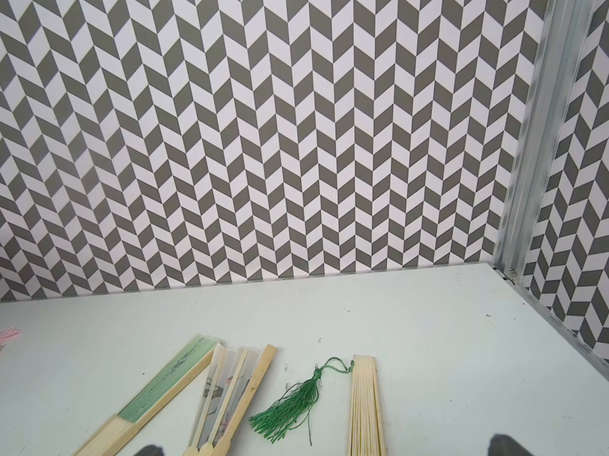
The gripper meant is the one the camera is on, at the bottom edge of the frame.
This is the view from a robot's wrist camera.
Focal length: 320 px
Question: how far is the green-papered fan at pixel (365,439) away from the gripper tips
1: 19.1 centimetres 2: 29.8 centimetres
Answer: 1

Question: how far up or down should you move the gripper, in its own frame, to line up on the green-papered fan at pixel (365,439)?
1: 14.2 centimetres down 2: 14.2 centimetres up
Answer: 1

